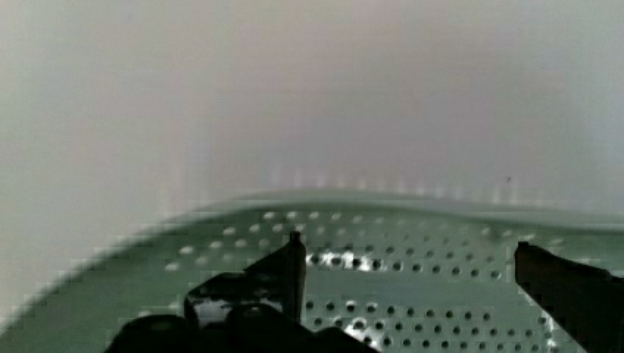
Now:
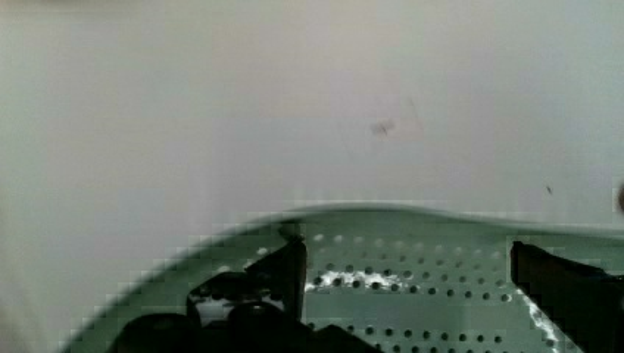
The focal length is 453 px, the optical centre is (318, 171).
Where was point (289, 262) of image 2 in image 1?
on the gripper
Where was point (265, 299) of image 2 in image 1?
on the gripper
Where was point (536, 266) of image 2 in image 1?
on the gripper
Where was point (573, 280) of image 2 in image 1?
on the gripper
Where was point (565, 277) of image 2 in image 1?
on the gripper
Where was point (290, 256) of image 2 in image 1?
on the gripper
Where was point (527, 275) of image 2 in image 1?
on the gripper
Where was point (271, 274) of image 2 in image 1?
on the gripper
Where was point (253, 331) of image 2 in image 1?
on the gripper
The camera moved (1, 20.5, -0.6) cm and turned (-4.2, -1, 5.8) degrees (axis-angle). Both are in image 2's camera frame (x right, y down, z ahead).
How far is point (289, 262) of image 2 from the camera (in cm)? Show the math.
In image 1: it moves with the camera, so can't triangulate
Depth by eye ≈ 13.5 cm
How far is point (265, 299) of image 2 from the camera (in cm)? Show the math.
In image 1: it moves with the camera, so can't triangulate
Depth by eye ≈ 10.9 cm
